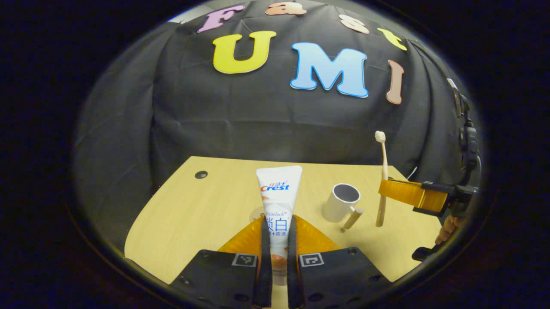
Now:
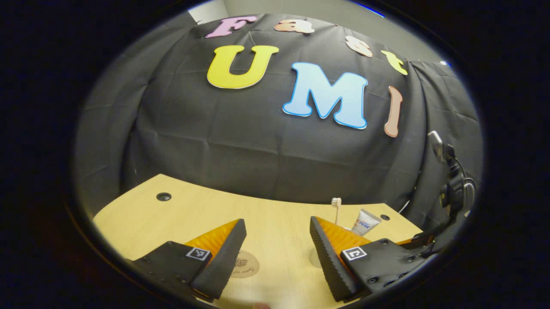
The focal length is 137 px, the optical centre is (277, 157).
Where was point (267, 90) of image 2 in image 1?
[273, 70]
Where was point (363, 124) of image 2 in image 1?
[365, 93]
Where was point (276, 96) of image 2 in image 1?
[282, 74]
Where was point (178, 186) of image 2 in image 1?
[211, 163]
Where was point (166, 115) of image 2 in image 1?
[183, 105]
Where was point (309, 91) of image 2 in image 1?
[312, 67]
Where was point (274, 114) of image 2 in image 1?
[283, 90]
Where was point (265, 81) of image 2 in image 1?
[270, 62]
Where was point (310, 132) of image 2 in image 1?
[317, 102]
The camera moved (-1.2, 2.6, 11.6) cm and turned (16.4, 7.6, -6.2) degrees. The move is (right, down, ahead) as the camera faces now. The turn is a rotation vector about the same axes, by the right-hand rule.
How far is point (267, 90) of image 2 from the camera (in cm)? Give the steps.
Match in image 1: (273, 70)
Lens distortion: too large to triangulate
Depth by eye: about 58.4 cm
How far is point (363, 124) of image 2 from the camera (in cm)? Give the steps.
Match in image 1: (365, 93)
Lens distortion: too large to triangulate
Depth by eye: about 59.9 cm
